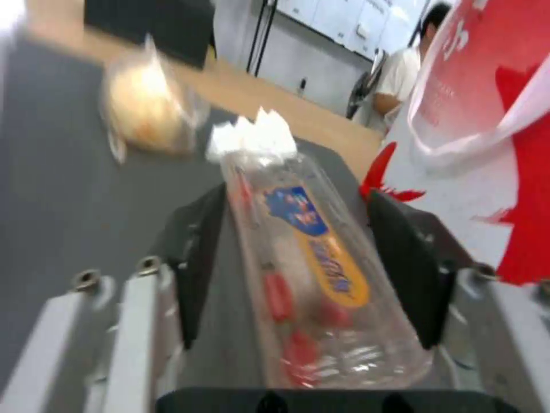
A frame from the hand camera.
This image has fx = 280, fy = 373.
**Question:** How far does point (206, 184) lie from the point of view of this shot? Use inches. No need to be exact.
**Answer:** 11 in

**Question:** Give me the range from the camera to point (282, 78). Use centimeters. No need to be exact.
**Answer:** 312 cm

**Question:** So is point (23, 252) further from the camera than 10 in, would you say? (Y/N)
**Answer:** N

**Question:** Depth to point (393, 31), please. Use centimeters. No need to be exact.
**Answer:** 303 cm

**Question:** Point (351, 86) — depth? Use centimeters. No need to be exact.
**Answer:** 340 cm

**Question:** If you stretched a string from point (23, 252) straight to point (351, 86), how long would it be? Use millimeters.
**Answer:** 3597 mm

